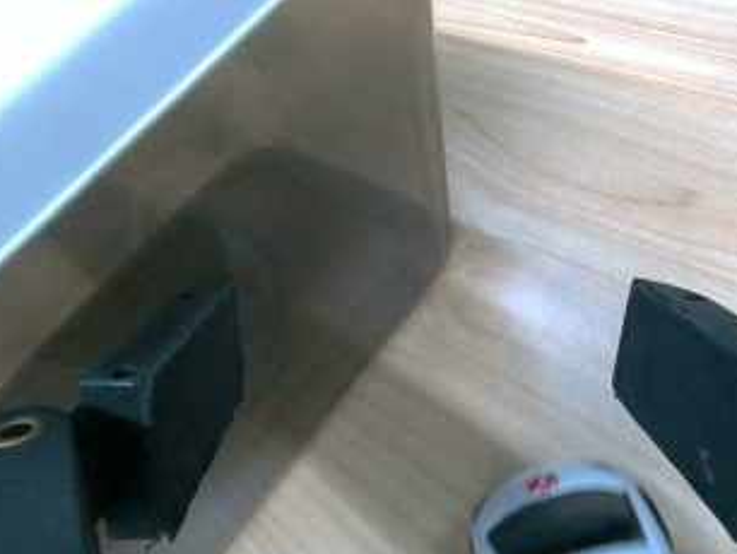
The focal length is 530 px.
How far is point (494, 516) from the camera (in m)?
0.123
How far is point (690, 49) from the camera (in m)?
0.206
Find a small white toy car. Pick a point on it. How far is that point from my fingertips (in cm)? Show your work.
Where the fingertips would meet: pixel (418, 316), depth: about 11.2 cm
Small white toy car: pixel (567, 521), depth: about 11.4 cm
Forward = object depth - fingertip depth = 11.4 - 11.2 = 0.2 cm
Right of the fingertips: about 3.3 cm
Down from the fingertips: about 4.5 cm
Total distance = sqrt(forward^2 + right^2 + down^2) = sqrt(0.2^2 + 3.3^2 + 4.5^2) = 5.6 cm
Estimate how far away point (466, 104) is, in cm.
22.3
